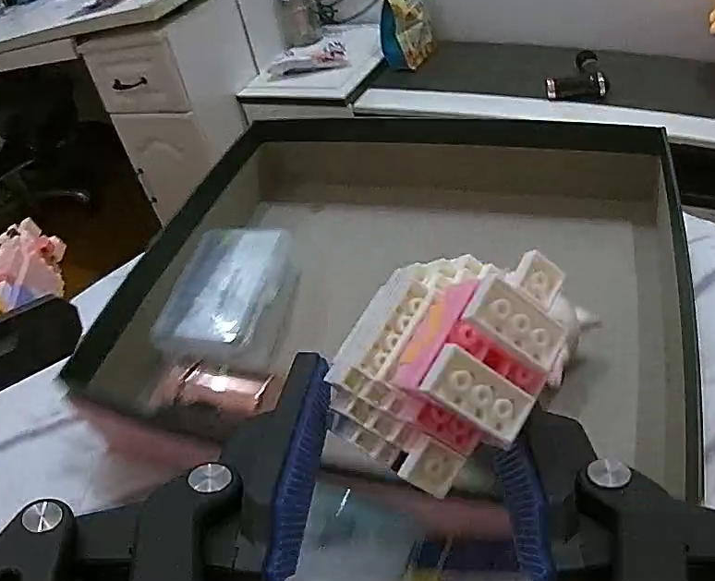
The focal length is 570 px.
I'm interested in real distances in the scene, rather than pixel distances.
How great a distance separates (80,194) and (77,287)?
0.44 meters

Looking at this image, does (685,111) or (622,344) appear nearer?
(622,344)

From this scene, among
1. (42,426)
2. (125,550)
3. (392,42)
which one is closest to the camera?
(125,550)

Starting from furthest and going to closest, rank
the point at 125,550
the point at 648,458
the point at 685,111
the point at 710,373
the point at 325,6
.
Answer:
the point at 325,6 → the point at 685,111 → the point at 710,373 → the point at 648,458 → the point at 125,550

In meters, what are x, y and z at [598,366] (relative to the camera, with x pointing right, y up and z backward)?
(0.116, -0.039, -0.259)

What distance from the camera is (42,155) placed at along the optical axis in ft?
5.53

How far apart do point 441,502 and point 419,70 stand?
1.19 metres

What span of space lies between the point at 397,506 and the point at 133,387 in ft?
0.55

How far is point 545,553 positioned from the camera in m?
0.07

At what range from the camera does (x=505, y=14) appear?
121.3cm

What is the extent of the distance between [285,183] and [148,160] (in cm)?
106.7

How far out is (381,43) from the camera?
1.21m

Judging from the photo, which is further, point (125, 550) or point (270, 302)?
point (270, 302)

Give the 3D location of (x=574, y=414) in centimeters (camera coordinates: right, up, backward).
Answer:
(9.7, -5.8, -24.4)

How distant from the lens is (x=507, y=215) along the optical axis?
0.35 meters

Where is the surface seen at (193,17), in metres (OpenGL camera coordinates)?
(-0.362, 0.572, -1.083)

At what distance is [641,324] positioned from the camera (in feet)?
0.87

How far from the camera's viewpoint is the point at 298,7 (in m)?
1.30

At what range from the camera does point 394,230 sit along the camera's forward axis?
360 mm

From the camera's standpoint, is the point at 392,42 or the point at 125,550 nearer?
the point at 125,550

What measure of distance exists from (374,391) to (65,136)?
2003 millimetres

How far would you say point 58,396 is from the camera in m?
0.32

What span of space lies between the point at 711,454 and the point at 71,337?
0.820 feet
